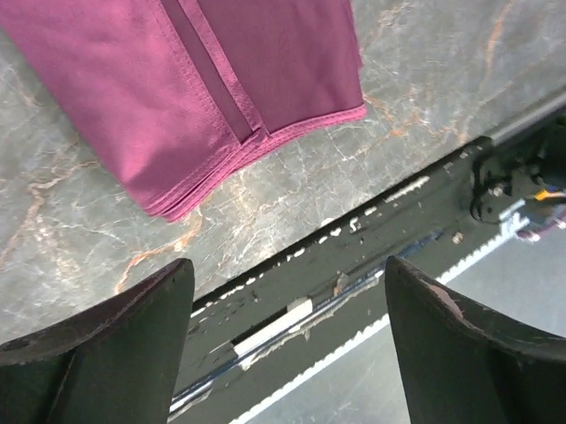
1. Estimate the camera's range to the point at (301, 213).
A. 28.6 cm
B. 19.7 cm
A.
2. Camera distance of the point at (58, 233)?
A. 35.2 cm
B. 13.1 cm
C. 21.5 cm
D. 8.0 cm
C.
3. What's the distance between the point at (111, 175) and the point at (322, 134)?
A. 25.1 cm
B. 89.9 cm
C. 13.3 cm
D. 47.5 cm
C.
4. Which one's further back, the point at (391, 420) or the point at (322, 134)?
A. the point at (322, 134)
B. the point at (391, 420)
B.
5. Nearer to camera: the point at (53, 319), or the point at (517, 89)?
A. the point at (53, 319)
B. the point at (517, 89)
A.
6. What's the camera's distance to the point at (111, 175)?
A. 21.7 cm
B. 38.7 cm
A.
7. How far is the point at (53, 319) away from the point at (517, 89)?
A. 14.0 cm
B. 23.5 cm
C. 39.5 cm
C.
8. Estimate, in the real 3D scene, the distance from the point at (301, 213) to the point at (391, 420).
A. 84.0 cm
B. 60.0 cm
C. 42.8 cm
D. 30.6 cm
D.
